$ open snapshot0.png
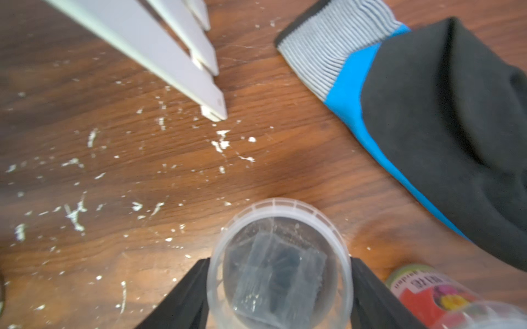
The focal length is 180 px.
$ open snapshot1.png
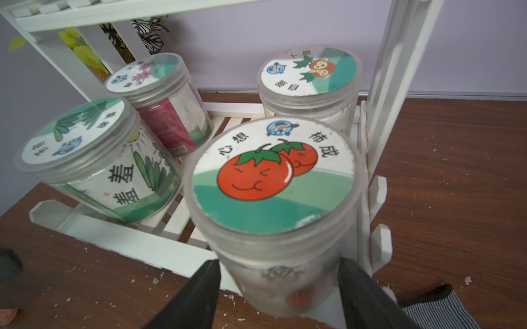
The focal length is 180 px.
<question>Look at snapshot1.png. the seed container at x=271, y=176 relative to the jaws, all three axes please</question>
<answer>0.6 centimetres to the left, 4.9 centimetres up and 0.7 centimetres forward</answer>
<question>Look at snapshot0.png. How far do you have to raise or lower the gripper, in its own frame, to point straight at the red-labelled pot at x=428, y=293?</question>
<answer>3.1 centimetres down</answer>
